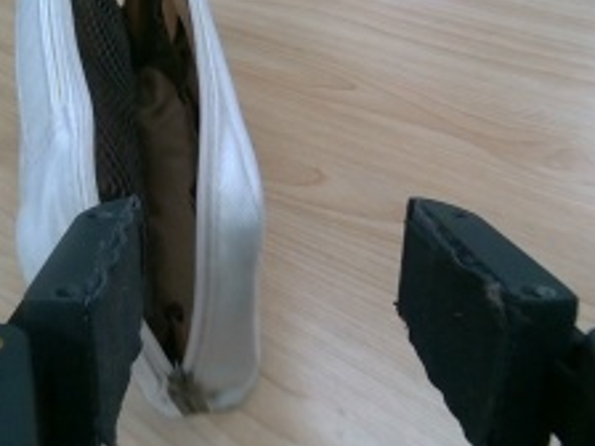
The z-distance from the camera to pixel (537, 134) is twenty-eight centimetres.
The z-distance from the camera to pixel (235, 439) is twenty-one centimetres.
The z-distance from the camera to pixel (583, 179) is twenty-six centimetres.
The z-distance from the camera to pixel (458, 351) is eight centimetres.
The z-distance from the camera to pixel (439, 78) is thirty-one centimetres.
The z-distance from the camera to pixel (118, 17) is twenty-six centimetres.
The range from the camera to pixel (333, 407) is twenty-one centimetres.
